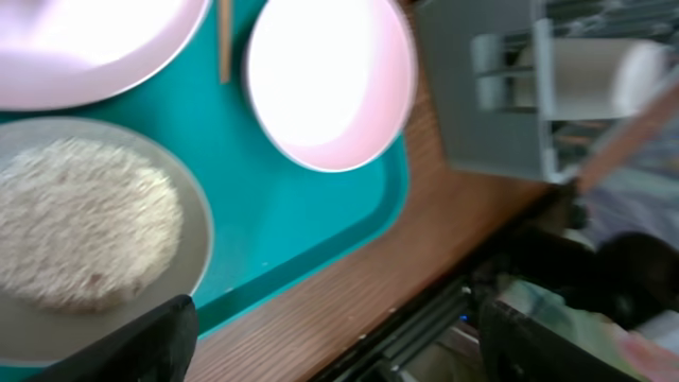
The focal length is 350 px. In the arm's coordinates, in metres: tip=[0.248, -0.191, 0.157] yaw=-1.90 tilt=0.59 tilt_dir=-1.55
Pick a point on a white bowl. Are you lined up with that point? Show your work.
White bowl: at (331, 57)
Where the gripper would land: (206, 186)
Gap right in the image ~ 0.091 m
Gap up in the image ~ 0.087 m
Image right, in the arm's axes = (cos(yaw), sin(yaw)) = (cos(-1.90), sin(-1.90)) = (-0.323, -0.946)
Image up, in the arm's axes = (-sin(yaw), cos(yaw)) = (0.946, -0.323)
Move = gap right * image right + gap up * image up = 0.091 * (-0.323, -0.946) + 0.087 * (0.946, -0.323) = (0.053, -0.114) m
Goal = tip + move = (0.248, -0.191) + (0.053, -0.114) = (0.301, -0.305) m
Length of the move = sqrt(0.053**2 + (-0.114)**2) = 0.126 m
Lined up (within 0.02 m)? 0.126 >= 0.02, so no
